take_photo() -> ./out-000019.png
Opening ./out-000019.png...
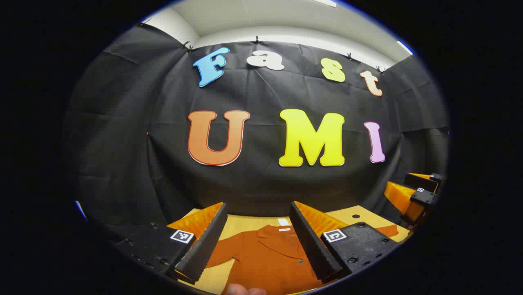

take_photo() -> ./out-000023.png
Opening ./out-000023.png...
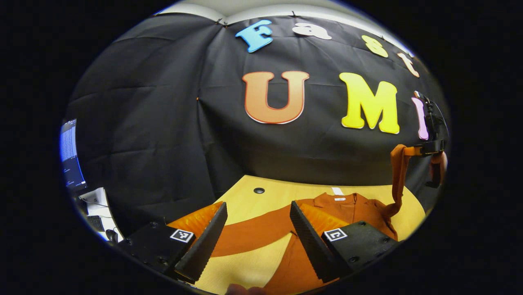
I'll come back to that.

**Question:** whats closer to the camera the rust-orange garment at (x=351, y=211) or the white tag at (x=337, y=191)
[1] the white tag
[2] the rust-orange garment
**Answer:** [2] the rust-orange garment

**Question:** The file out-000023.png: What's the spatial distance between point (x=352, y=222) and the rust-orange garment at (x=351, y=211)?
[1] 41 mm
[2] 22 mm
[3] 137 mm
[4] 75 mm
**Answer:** [4] 75 mm

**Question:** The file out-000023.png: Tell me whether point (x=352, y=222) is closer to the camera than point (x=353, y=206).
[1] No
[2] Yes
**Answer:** [2] Yes

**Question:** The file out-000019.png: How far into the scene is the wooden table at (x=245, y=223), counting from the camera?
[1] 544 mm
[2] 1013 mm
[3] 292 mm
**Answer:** [1] 544 mm

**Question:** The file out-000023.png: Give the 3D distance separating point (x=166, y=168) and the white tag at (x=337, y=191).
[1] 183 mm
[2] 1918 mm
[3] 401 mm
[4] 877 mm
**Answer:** [4] 877 mm

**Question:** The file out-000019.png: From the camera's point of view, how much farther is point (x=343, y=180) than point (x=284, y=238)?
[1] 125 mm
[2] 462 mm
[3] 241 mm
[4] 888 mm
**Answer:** [1] 125 mm

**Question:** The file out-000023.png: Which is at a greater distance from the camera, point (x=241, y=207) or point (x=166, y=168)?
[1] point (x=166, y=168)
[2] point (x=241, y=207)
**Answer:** [1] point (x=166, y=168)

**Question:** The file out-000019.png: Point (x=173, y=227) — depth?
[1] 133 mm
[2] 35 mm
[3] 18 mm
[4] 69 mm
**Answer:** [4] 69 mm

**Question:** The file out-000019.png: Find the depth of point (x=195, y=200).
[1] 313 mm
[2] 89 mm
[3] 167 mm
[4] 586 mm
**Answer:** [4] 586 mm

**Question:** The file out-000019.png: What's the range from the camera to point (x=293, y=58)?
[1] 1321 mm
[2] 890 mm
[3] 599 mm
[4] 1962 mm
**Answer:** [3] 599 mm

